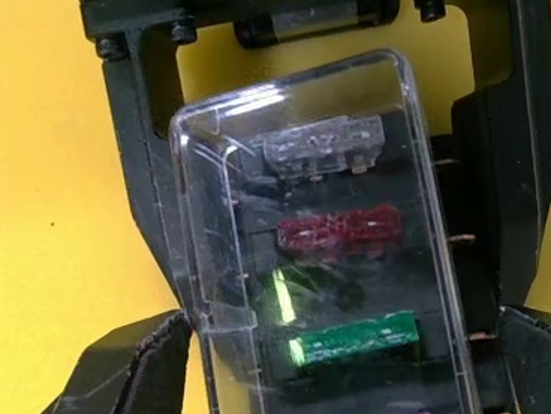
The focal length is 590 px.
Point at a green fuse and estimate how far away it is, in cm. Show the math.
Location: (375, 335)
Edge pixels: (290, 353), (414, 325)
Size in pixels = √((414 - 290)² + (353 - 325)²) = 127 px
Physical size ≈ 2.1 cm
Distance from the camera = focal length × physical size / size in pixels = 590 × 2.1 / 127 = 9.8 cm
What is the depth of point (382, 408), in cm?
9.6
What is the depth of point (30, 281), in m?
0.119
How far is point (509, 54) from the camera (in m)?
0.098
